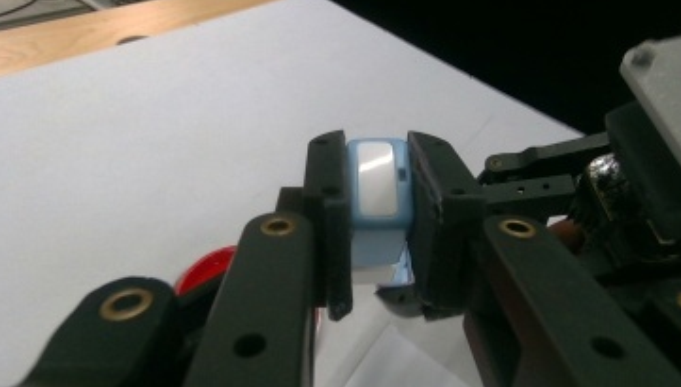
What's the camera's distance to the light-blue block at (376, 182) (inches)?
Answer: The camera is separated from the light-blue block at (376, 182) by 4.2 in.
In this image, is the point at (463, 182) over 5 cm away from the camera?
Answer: Yep.
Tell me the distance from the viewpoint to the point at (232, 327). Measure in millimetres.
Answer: In this image, the depth of the point at (232, 327) is roughly 57 mm.
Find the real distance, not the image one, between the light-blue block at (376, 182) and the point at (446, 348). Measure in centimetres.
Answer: Straight-line distance, the light-blue block at (376, 182) to the point at (446, 348): 16.7 cm.
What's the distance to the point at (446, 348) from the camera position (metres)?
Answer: From where the picture was taken, the point at (446, 348) is about 0.235 m away.
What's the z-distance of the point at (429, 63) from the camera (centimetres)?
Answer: The distance between the lens and the point at (429, 63) is 48.9 cm.
